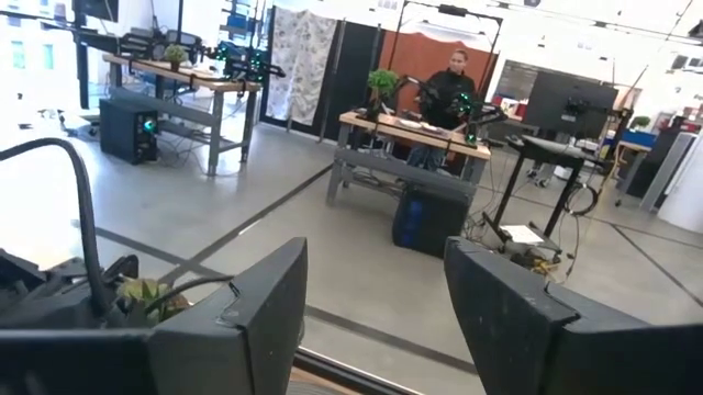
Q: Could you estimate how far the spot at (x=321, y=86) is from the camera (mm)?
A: 4197 millimetres
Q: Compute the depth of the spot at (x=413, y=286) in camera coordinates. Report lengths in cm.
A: 241.1 centimetres
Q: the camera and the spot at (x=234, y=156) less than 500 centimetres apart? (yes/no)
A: Yes
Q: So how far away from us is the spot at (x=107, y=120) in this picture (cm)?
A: 303.8 centimetres
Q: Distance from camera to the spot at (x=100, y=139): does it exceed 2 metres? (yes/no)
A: Yes
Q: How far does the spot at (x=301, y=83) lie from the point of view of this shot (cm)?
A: 423.5 centimetres
